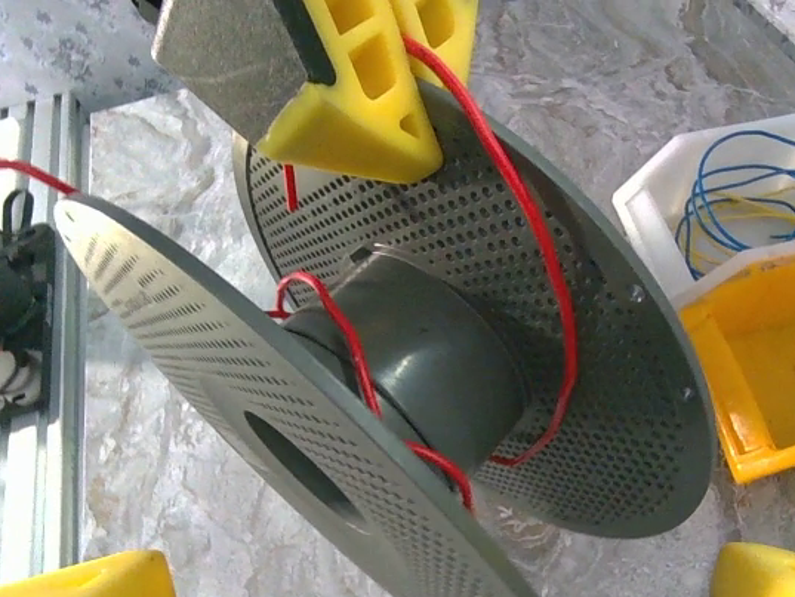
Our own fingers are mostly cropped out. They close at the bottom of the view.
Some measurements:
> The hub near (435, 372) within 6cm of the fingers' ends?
no
